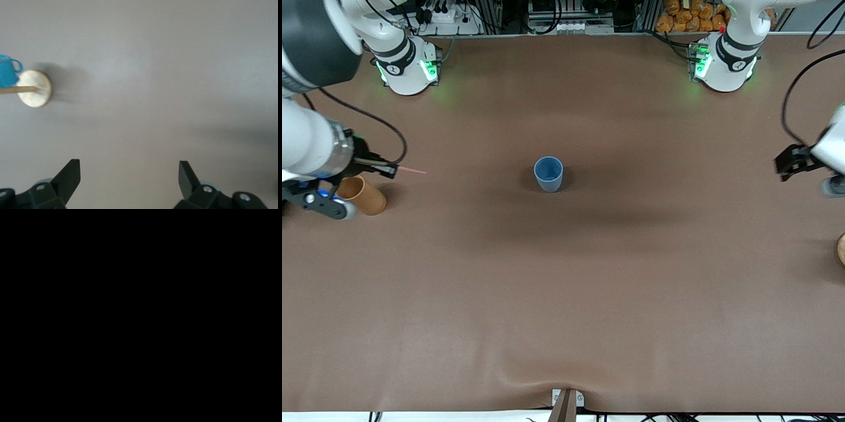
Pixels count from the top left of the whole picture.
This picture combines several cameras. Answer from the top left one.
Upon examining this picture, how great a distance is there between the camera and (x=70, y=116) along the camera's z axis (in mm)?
587

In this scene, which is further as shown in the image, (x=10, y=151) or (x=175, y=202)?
(x=10, y=151)

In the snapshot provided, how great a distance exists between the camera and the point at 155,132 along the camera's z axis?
53.6 cm

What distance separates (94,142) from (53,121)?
17.3 centimetres

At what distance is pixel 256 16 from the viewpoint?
44.1cm

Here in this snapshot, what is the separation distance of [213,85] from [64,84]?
0.477 meters

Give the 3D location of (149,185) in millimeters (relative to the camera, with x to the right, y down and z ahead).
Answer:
(30, 267, 566)

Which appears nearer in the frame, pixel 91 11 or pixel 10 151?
pixel 91 11

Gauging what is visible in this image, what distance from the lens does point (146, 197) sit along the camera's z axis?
1.881 ft

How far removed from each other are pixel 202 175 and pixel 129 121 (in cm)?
28.6

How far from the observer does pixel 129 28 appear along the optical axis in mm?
508

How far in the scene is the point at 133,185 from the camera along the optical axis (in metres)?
0.577

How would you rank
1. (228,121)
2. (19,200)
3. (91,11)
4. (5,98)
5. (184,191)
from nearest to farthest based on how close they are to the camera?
(19,200)
(184,191)
(228,121)
(91,11)
(5,98)

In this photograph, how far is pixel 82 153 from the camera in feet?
1.963

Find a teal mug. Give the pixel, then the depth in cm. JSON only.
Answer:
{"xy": [7, 72], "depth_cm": 45.2}

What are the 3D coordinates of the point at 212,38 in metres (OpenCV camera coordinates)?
(0.201, -0.191, 0.468)

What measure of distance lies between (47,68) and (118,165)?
417 mm

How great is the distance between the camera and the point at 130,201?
58.8 cm
